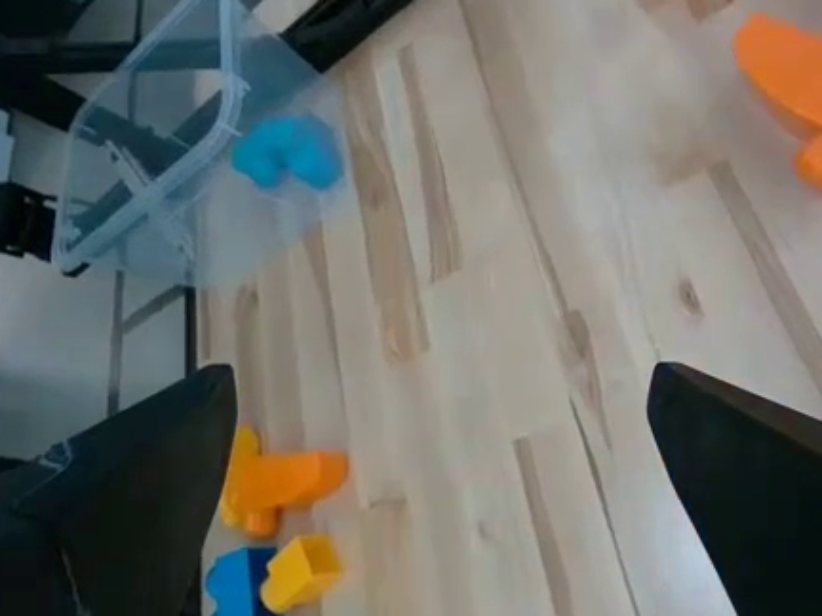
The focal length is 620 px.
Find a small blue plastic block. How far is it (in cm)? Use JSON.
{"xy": [221, 580], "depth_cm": 47.0}
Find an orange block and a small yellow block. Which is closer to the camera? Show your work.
Orange block: pixel (276, 481), depth ≈ 46.5 cm
Small yellow block: pixel (307, 567), depth ≈ 42.0 cm
Compare the depths: 42.0 < 46.5
Answer: small yellow block
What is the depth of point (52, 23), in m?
4.101
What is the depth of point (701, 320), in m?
0.336
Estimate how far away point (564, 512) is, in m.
0.352
